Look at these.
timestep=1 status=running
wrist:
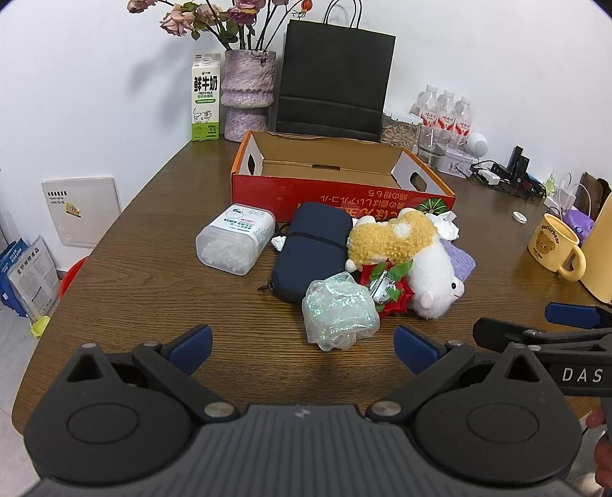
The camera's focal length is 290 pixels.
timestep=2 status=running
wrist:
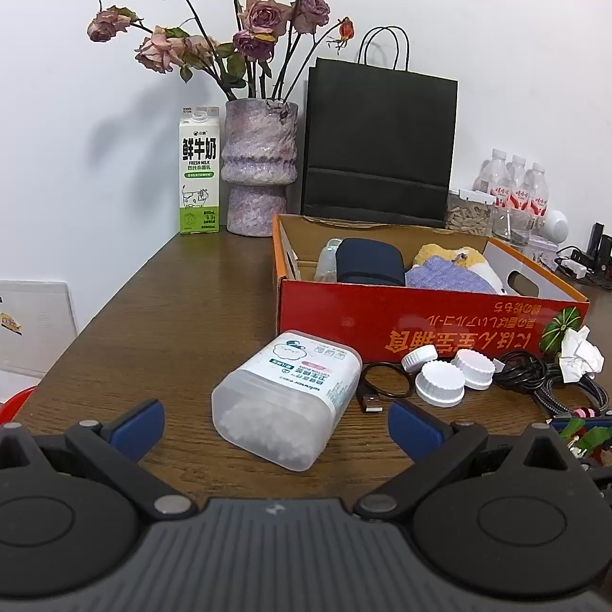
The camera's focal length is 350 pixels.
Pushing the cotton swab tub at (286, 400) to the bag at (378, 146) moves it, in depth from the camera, farther
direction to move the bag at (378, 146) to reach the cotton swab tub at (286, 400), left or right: left
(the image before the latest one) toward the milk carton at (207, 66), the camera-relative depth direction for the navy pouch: farther
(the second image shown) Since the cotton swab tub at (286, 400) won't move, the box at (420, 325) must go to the left in the image to meet it.
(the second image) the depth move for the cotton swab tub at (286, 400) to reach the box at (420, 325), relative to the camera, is farther
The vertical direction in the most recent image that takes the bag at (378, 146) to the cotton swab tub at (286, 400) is down.
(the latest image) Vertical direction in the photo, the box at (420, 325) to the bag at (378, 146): up.
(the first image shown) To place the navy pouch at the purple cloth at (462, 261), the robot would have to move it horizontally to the right in the image.
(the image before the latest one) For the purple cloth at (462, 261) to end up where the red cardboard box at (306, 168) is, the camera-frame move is 0.195 metres left, 0.185 metres up and 0.240 metres forward.
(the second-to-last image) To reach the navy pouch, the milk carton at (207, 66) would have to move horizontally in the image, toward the right.
